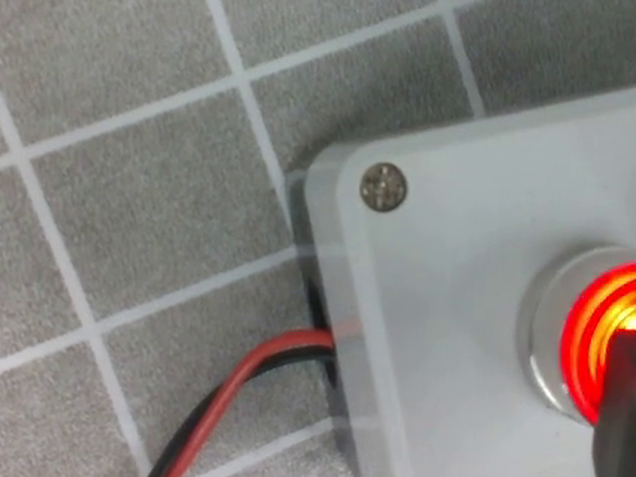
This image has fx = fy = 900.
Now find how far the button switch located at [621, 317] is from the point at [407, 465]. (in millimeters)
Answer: 39
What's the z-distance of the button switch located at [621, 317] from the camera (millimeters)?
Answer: 122
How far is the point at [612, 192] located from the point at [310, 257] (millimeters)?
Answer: 79
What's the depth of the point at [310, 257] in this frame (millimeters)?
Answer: 198
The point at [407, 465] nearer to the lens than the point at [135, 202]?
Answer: Yes.
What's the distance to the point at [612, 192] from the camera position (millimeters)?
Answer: 136
